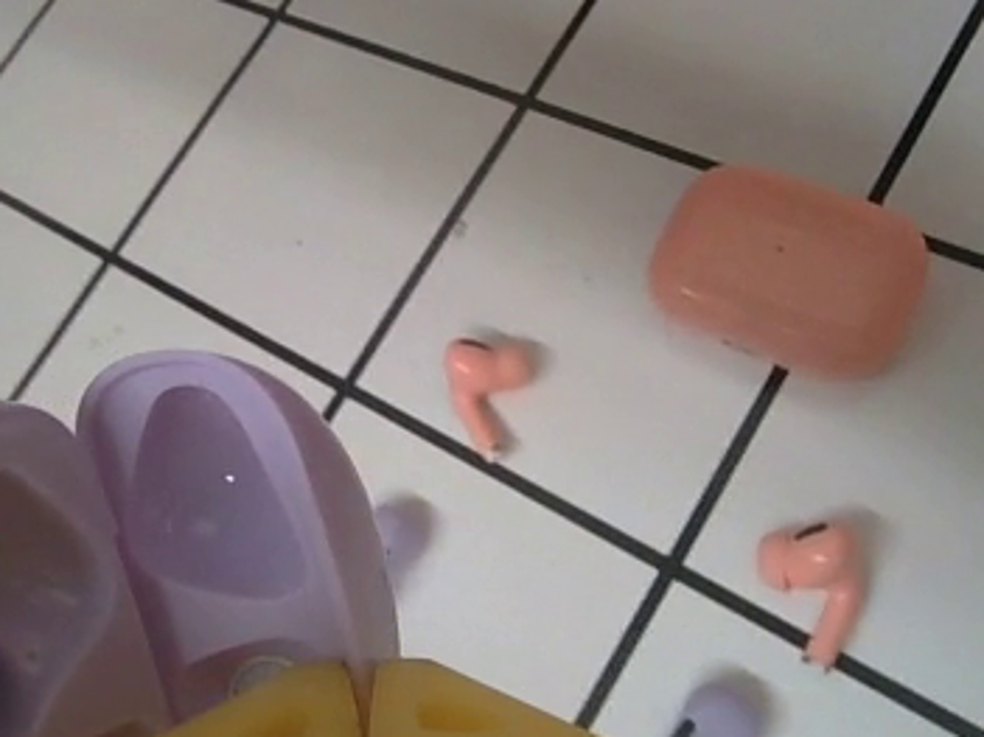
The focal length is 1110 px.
Nudging the purple earbud at pixel column 719, row 721 sideways with fingers on its right side in the camera's view: toward the gripper or away from the gripper?
(a) away from the gripper (b) toward the gripper
b
If arms enter from the left and right edges of the photo and the nearer arm always does the grasp, should the left arm take the salmon-pink case at pixel column 775, row 264?
(a) no (b) yes
a
